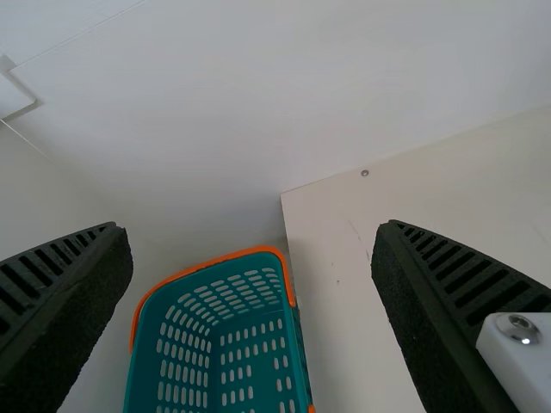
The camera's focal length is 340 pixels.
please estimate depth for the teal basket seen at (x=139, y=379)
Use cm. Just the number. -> 47.7
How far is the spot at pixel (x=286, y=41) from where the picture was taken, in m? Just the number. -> 0.462
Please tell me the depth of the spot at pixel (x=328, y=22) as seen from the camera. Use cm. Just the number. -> 44.9
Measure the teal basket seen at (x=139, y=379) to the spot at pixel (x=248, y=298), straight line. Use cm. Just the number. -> 23.0
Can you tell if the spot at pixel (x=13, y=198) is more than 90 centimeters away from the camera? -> No.
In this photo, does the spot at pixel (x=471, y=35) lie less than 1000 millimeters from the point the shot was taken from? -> Yes.
